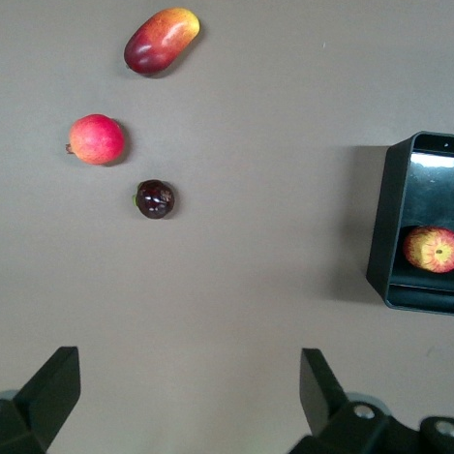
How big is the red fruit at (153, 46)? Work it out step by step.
Actual span ≈ 11.7 cm
Edges: (131, 68), (190, 10)
Apparent span = √((190 - 131)² + (68 - 10)²) = 83 px
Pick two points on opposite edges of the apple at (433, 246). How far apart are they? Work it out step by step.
Actual span ≈ 6.5 cm
Edges: (429, 270), (437, 226)
Apparent span = √((437 - 429)² + (270 - 226)²) = 45 px
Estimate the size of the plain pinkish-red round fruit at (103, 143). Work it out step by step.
Actual span ≈ 7.9 cm
Edges: (71, 127), (121, 152)
Apparent span = √((121 - 71)² + (152 - 127)²) = 56 px
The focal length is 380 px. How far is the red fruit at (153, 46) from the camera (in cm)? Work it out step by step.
Distance from the camera = focal length · actual span / apparent span = 380 · 11.7 / 83 = 53.6 cm
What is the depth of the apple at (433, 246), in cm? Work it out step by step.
Distance from the camera = focal length · actual span / apparent span = 380 · 6.5 / 45 = 54.9 cm
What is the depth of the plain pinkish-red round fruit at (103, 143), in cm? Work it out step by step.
Distance from the camera = focal length · actual span / apparent span = 380 · 7.9 / 56 = 53.6 cm
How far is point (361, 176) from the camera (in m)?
0.59
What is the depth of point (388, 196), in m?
0.55
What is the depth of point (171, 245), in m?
0.62
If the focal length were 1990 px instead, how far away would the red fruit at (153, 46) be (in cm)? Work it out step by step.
Distance from the camera = focal length · actual span / apparent span = 1990 · 11.7 / 83 = 280.5 cm
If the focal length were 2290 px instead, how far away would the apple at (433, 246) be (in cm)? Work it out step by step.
Distance from the camera = focal length · actual span / apparent span = 2290 · 6.5 / 45 = 330.8 cm
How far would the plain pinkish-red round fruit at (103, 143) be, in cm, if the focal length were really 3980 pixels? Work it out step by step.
Distance from the camera = focal length · actual span / apparent span = 3980 · 7.9 / 56 = 561.5 cm
